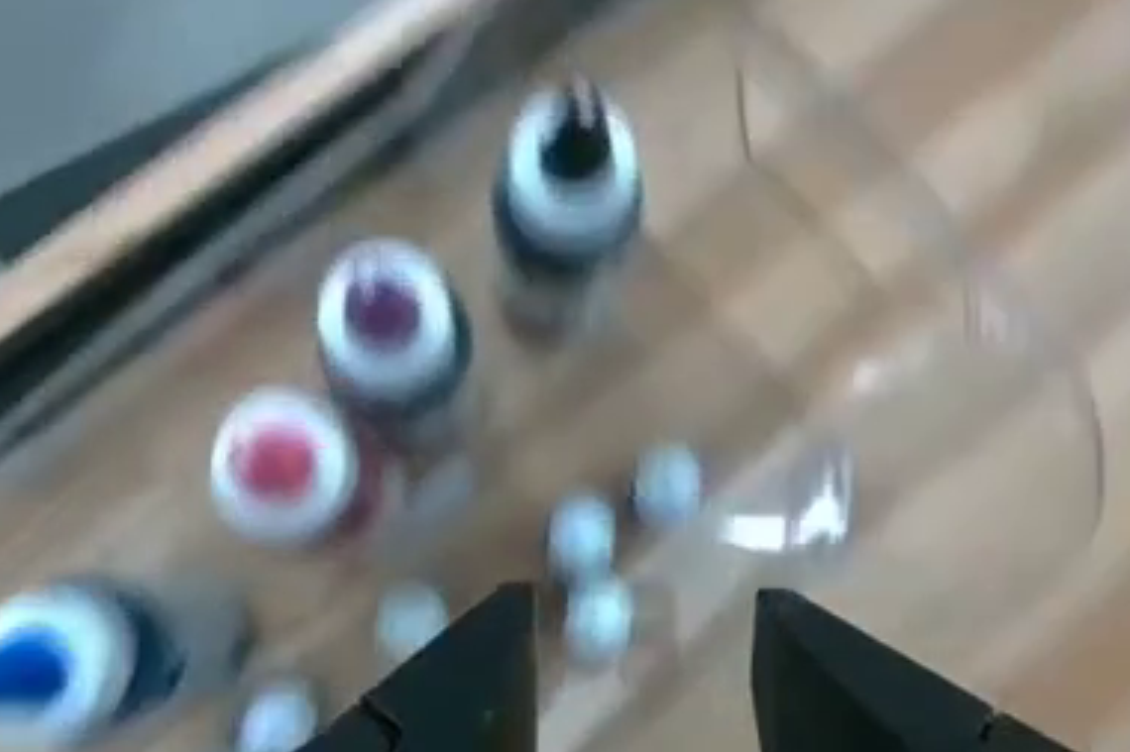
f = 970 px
If only the left half of the picture were kept, would the white cap located at (286, 459) be cropped out?
=> no
Suppose the picture is drawn on a screen starting at its bottom row. Which shows up first, the small bottle located at (572, 194) or the white cap located at (286, 459)?
=> the white cap
Which sideways nudge to the small bottle located at (572, 194) is the risky one with the white cap located at (286, 459) nearby, left or right from the camera's view?
=> left
If the tiny white-capped bottle located at (96, 649) were stacked directly on top of the small bottle located at (572, 194), which way would the tiny white-capped bottle located at (96, 649) have to shift sideways in the image: right or left?
=> right
